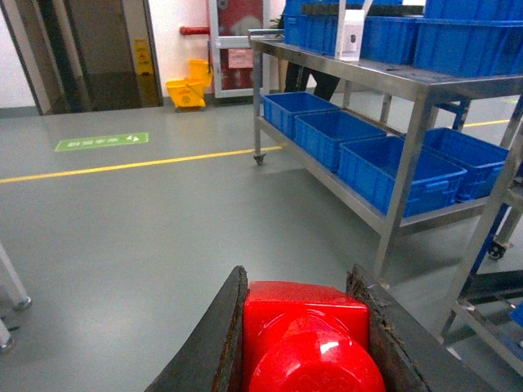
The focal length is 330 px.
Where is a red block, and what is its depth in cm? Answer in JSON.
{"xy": [307, 327], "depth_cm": 7.2}
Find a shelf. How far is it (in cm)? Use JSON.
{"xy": [409, 86], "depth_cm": 99.3}
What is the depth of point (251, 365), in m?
0.077
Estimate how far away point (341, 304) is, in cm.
8.1
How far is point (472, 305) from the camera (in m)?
1.052
